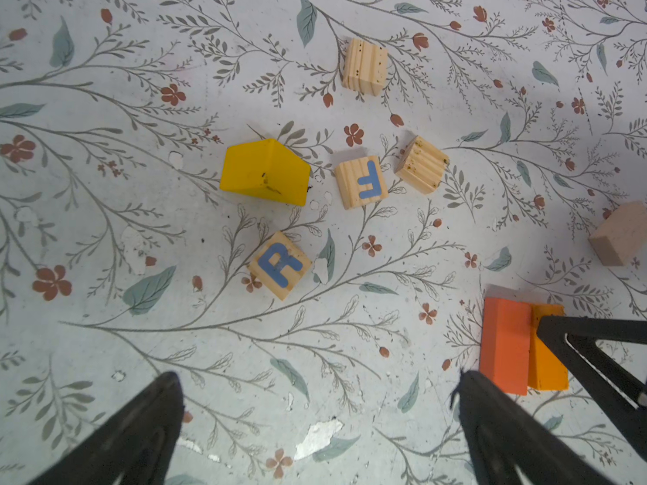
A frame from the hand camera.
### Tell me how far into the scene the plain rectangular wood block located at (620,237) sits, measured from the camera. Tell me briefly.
That's 0.254 metres.

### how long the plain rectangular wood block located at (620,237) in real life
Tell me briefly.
Roughly 0.062 metres.

